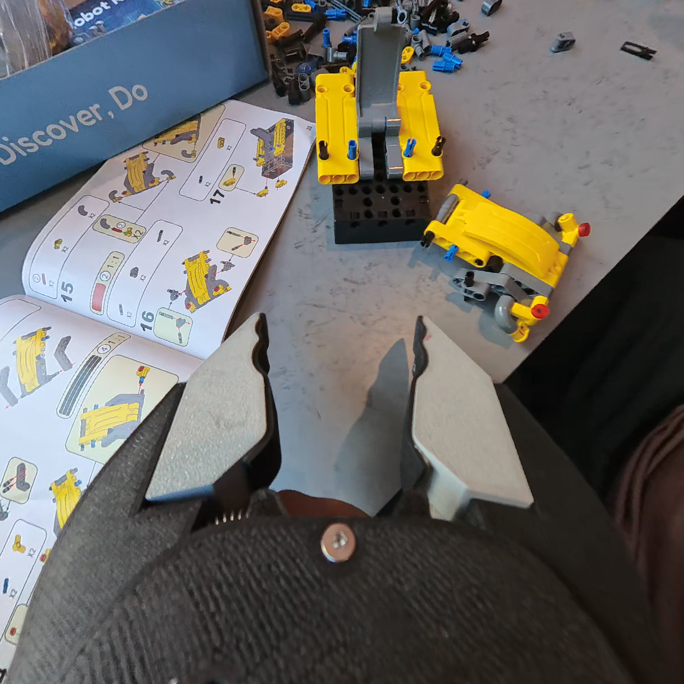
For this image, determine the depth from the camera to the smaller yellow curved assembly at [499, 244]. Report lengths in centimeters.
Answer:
15.7 cm
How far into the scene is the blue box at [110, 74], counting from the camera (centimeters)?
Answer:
16.1 cm
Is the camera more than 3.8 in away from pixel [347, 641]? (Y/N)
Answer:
N
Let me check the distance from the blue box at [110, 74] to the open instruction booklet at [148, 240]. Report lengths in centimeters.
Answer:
9.0 cm
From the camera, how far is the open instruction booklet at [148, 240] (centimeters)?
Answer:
17.5 cm
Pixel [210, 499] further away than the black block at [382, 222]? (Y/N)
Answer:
N
